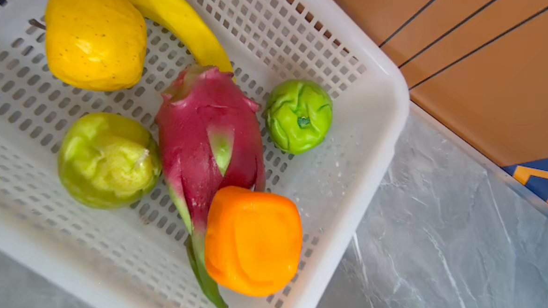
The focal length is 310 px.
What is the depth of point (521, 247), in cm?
45.5
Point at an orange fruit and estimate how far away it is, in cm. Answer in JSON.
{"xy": [252, 241], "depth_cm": 20.7}
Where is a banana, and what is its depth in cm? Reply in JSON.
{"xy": [171, 10], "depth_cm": 28.4}
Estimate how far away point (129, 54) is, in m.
0.239
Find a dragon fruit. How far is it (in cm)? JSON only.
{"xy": [209, 136], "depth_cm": 22.5}
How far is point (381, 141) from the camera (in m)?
0.263
